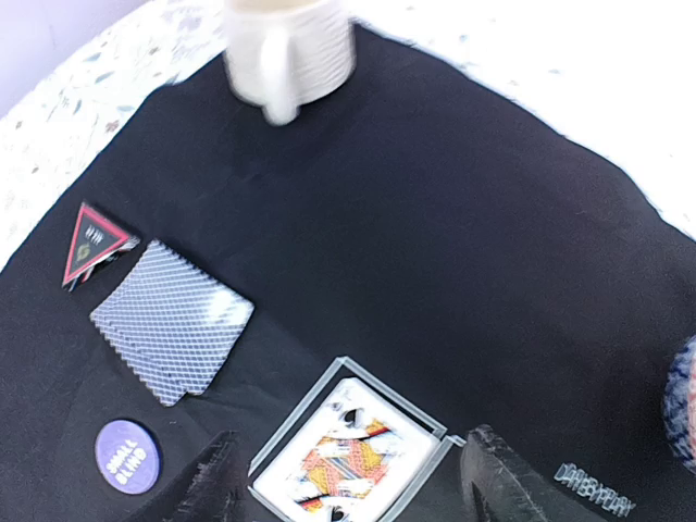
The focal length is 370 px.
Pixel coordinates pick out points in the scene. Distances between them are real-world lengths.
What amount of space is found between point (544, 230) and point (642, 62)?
34.8cm

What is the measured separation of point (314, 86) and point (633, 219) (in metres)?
0.272

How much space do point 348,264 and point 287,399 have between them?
0.284 ft

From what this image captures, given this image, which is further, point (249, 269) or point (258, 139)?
point (258, 139)

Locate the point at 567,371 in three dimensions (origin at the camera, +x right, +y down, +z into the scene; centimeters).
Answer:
(13.5, 7.0, 19.7)

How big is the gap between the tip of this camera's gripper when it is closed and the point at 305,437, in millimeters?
107

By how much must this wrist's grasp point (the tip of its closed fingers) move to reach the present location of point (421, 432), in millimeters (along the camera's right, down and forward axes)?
(38, 43, 94)

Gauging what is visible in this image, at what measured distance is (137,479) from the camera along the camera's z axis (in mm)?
171

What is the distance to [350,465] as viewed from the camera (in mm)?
181

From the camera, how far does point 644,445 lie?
0.577 feet

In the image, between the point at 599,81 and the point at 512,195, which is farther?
the point at 599,81

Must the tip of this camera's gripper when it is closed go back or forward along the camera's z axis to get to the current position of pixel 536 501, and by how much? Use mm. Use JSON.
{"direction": "back", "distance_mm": 39}

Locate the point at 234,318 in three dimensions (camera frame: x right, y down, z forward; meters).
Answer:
(-0.067, 0.034, 0.206)

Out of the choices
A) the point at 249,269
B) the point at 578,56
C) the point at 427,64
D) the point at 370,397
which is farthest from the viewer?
the point at 578,56

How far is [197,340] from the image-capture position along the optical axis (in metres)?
0.201

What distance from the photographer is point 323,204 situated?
23.7 cm

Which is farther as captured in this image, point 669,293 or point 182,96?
point 182,96

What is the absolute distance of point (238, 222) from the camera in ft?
0.763

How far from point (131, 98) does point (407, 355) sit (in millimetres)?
323

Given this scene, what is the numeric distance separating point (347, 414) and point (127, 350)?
13.8 cm

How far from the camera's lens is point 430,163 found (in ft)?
0.818

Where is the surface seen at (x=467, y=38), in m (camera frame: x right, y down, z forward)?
(0.116, -0.219, 0.311)

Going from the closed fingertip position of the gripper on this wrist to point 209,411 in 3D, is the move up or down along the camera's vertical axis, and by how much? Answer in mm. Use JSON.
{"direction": "down", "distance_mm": 35}

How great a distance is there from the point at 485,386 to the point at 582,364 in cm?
7.0

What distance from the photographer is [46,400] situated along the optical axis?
18.5 cm

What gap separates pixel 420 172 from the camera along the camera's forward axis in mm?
247

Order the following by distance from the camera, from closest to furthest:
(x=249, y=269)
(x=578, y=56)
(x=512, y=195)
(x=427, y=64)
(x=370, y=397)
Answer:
1. (x=370, y=397)
2. (x=249, y=269)
3. (x=512, y=195)
4. (x=427, y=64)
5. (x=578, y=56)
